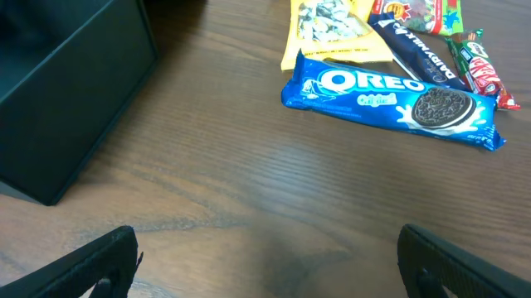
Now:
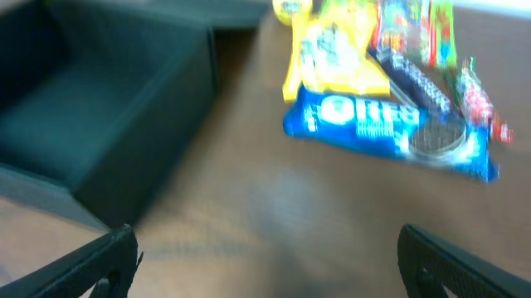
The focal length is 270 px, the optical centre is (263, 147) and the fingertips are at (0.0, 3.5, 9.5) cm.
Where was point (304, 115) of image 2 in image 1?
[303, 84]
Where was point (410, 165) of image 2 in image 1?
[411, 133]
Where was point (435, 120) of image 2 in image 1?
[439, 88]
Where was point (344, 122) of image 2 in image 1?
[345, 91]
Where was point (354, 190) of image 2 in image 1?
[354, 160]
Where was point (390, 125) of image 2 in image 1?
[392, 93]
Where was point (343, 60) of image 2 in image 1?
[343, 27]
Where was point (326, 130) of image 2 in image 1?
[326, 100]
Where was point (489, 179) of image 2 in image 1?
[495, 147]
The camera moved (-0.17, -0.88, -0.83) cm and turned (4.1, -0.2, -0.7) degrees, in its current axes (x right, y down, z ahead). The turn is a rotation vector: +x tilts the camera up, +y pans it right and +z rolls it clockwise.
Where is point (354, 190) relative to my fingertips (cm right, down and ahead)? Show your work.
In image 1: (354, 160)
Lens distortion: small
Corrected for the turn = (354, 160) rotated by (-4.1, 0.2, 0.7) degrees = (355, 181)
Disparity in y = 181 - 190 = -9 px, too small to triangulate
Estimated depth: about 24.0 cm
Right of the camera = (x - centre x) * depth / focal length = (354 - 263) * 24.0 / 270 = 8.1 cm
Down from the camera = (y - centre y) * depth / focal length = (190 - 147) * 24.0 / 270 = 3.8 cm
Offset = (right, down, depth) - fingertips = (8.1, 3.8, 24.0) - (0.0, 3.5, 9.5) = (8.1, 0.3, 14.5) cm
Is that point where the fingertips would close? no
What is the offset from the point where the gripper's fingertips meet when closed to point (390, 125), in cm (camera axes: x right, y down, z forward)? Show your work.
In image 1: (392, 93)
Lens distortion: small
Corrected for the turn = (392, 93) rotated by (-4.1, 0.2, 0.7) degrees = (392, 114)
Disparity in y = 114 - 125 = -11 px
Pixels from centre = 114 - 147 = -33 px
Depth = (focal length * move down - pixels from centre * move ahead) / disparity = (270 * (-0.88) - (-33) * (-0.83)) / (-11) = (-237.6 - 27.39) / (-11) = -264.99 / (-11) = 24.1 cm
Right of the camera = (x - centre x) * depth / focal length = (390 - 263) * 24.1 / 270 = 11.3 cm
Down from the camera = (y - centre y) * depth / focal length = (125 - 147) * 24.1 / 270 = -2.0 cm
Offset = (right, down, depth) - fingertips = (11.3, -2.0, 24.1) - (0.0, 3.5, 9.5) = (11.3, -5.5, 14.6) cm
Is that point where the fingertips would close? no
